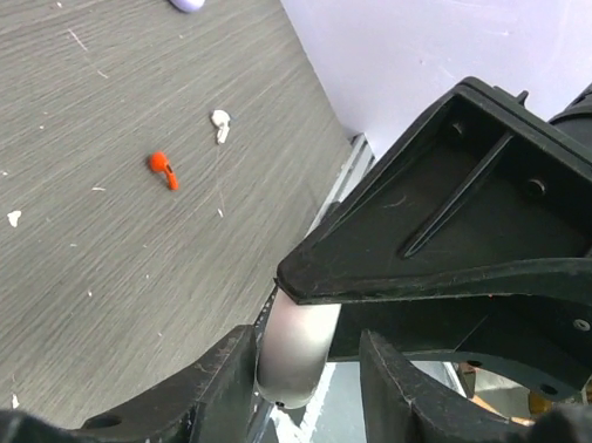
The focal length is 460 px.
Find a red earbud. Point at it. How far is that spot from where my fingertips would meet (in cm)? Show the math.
Where the fingertips would meet: pixel (305, 334), depth ≈ 14.9 cm
Red earbud: pixel (162, 167), depth ≈ 36.5 cm
Ahead = object depth - fingertip depth = 36.5 - 14.9 = 21.6 cm
Right of the fingertips ≈ -11.7 cm
Down from the fingertips ≈ -10.9 cm
Total distance = √(ahead² + right² + down²) = √(21.6² + (-11.7)² + (-10.9)²) = 26.9 cm
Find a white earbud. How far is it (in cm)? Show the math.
Location: (219, 121)
Edges: (220, 110), (220, 143)
Size in the image = 143 - 110 = 33 px
Physical size ≈ 3.3 cm
Depth = focal length × physical size / size in the image = 460 × 3.3 / 33 = 46.0 cm
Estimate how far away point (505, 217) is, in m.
0.136
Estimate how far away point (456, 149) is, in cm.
14.5
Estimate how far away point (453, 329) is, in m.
0.185
